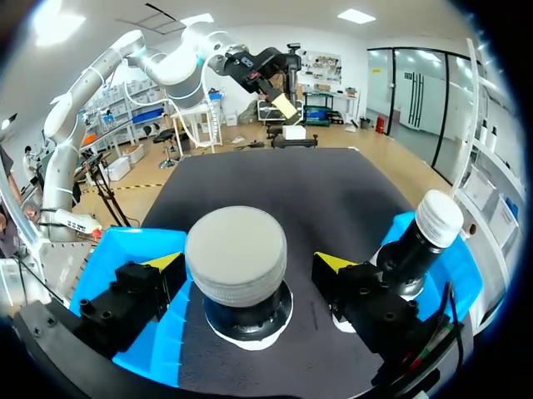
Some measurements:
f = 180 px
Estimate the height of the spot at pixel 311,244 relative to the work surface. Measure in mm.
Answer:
0mm
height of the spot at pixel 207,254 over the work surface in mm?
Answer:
184mm
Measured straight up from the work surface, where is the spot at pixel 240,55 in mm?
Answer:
310mm
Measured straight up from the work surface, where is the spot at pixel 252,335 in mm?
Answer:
127mm
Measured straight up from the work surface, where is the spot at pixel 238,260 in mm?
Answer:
184mm
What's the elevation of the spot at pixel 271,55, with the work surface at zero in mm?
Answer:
303mm
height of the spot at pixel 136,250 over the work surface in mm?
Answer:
30mm
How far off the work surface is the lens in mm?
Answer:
248mm
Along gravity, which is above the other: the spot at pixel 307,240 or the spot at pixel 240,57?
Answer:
the spot at pixel 240,57
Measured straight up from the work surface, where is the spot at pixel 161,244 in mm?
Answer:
53mm
